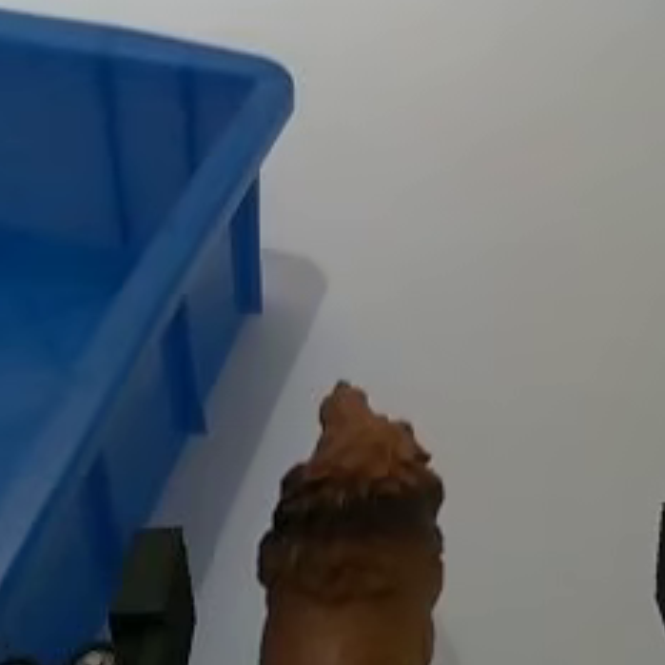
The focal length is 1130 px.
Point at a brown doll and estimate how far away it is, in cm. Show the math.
Position in the image: (349, 557)
Opposite edges: (267, 595), (432, 609)
Apparent size = sqrt((432 - 267)**2 + (609 - 595)**2) = 166 px
Physical size ~ 3.0 cm
Depth = focal length * physical size / apparent size = 1130 * 3.0 / 166 = 20.4 cm
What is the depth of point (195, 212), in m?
0.248
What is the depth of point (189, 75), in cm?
29.2
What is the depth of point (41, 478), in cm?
19.1
